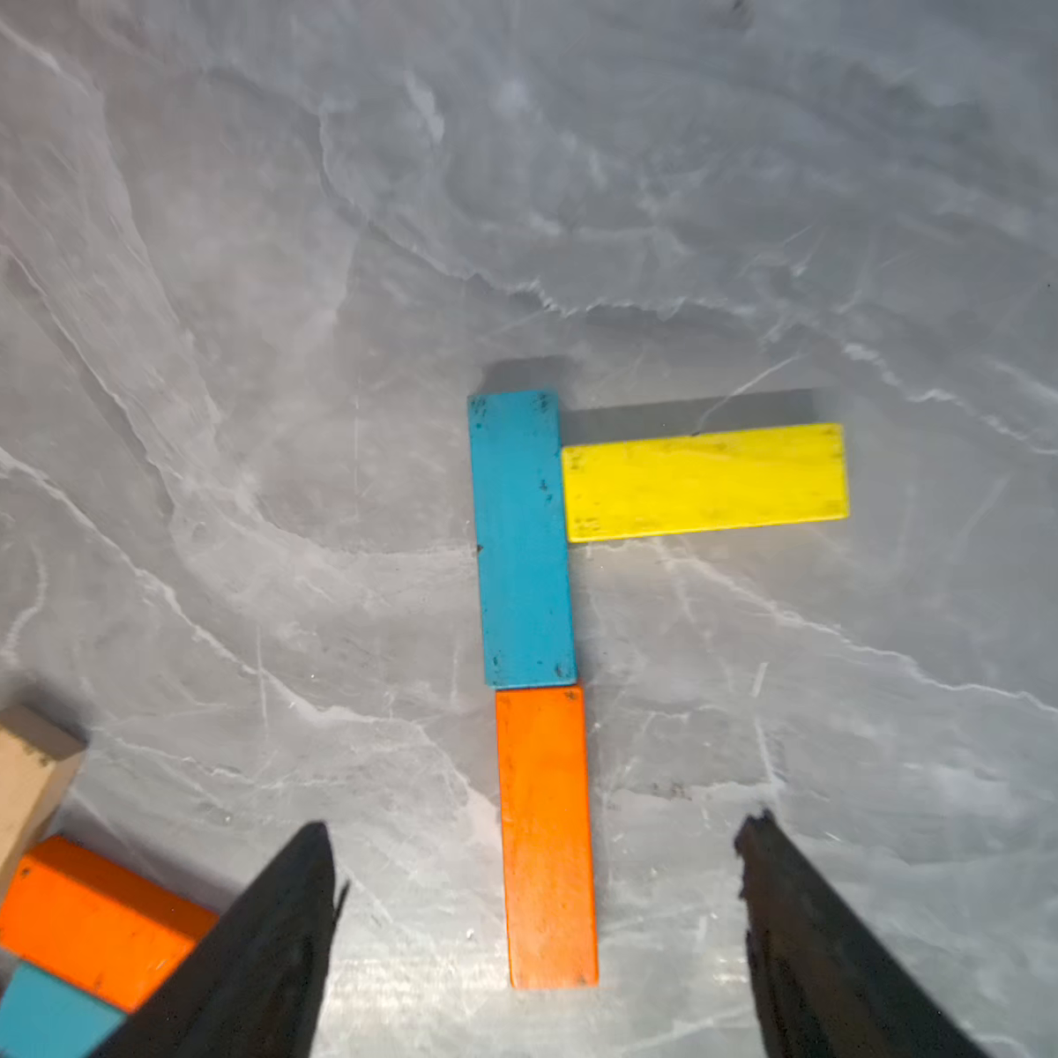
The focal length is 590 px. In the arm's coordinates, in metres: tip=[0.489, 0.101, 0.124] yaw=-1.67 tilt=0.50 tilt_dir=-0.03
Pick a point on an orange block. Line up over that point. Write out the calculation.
Orange block: pixel (543, 725)
Spot straight below the gripper: (554, 694)
Error right in the picture ≈ -0.004 m
Error up in the picture ≈ -0.009 m
Picture right, in the arm's axes = (cos(yaw), sin(yaw)) = (cos(-1.67), sin(-1.67)) = (-0.099, -0.995)
Picture up, in the arm's axes = (-sin(yaw), cos(yaw)) = (0.995, -0.099)
Move = error right × picture right + error up × picture up = -0.004 × (-0.099, -0.995) + (-0.009) × (0.995, -0.099) = (-0.009, 0.005) m
Target = tip + move = (0.489, 0.101) + (-0.009, 0.005) = (0.480, 0.106) m
Length of the move = √((-0.009)² + 0.005²) = 0.010 m
Lined up before moving (within 0.02 m)? 0.010 < 0.02, so yes
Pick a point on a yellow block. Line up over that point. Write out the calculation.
Yellow block: pixel (737, 479)
Spot straight below the gripper: (554, 694)
Error right in the picture ≈ 0.059 m
Error up in the picture ≈ 0.065 m
Picture right, in the arm's axes = (cos(yaw), sin(yaw)) = (cos(-1.67), sin(-1.67)) = (-0.099, -0.995)
Picture up, in the arm's axes = (-sin(yaw), cos(yaw)) = (0.995, -0.099)
Move = error right × picture right + error up × picture up = 0.059 × (-0.099, -0.995) + 0.065 × (0.995, -0.099) = (0.059, -0.065) m
Target = tip + move = (0.489, 0.101) + (0.059, -0.065) = (0.548, 0.036) m
Length of the move = √(0.059² + (-0.065)²) = 0.088 m
Lined up before moving (within 0.02 m)? 0.088 ≥ 0.02, so no
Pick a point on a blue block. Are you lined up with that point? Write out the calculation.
Blue block: pixel (519, 541)
Spot straight below the gripper: (554, 694)
Error right in the picture ≈ -0.012 m
Error up in the picture ≈ 0.046 m
Picture right, in the arm's axes = (cos(yaw), sin(yaw)) = (cos(-1.67), sin(-1.67)) = (-0.099, -0.995)
Picture up, in the arm's axes = (-sin(yaw), cos(yaw)) = (0.995, -0.099)
Move = error right × picture right + error up × picture up = -0.012 × (-0.099, -0.995) + 0.046 × (0.995, -0.099) = (0.047, 0.007) m
Target = tip + move = (0.489, 0.101) + (0.047, 0.007) = (0.536, 0.108) m
Length of the move = √(0.047² + 0.007²) = 0.048 m
Lined up (within 0.02 m)? 0.048 ≥ 0.02, so no
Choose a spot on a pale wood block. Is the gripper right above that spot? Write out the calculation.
Pale wood block: pixel (20, 762)
Spot straight below the gripper: (554, 694)
Error right in the picture ≈ -0.179 m
Error up in the picture ≈ -0.025 m
Picture right, in the arm's axes = (cos(yaw), sin(yaw)) = (cos(-1.67), sin(-1.67)) = (-0.099, -0.995)
Picture up, in the arm's axes = (-sin(yaw), cos(yaw)) = (0.995, -0.099)
Move = error right × picture right + error up × picture up = -0.179 × (-0.099, -0.995) + (-0.025) × (0.995, -0.099) = (-0.007, 0.181) m
Target = tip + move = (0.489, 0.101) + (-0.007, 0.181) = (0.482, 0.282) m
Length of the move = √((-0.007)² + 0.181²) = 0.181 m
Lined up (within 0.02 m)? 0.181 ≥ 0.02, so no
